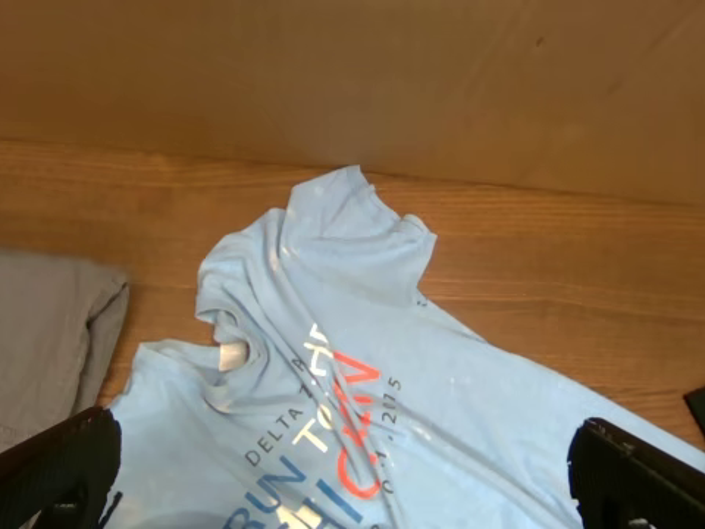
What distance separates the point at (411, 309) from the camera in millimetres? 548mm.
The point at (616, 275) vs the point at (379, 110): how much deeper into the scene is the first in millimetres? 135mm.
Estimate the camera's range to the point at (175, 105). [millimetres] 476mm.
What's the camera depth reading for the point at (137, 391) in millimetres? 463mm.
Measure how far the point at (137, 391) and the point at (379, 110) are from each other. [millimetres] 368mm.
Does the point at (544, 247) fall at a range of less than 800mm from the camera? Yes.
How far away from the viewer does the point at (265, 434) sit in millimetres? 471mm.
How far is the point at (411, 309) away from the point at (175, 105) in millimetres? 332mm.
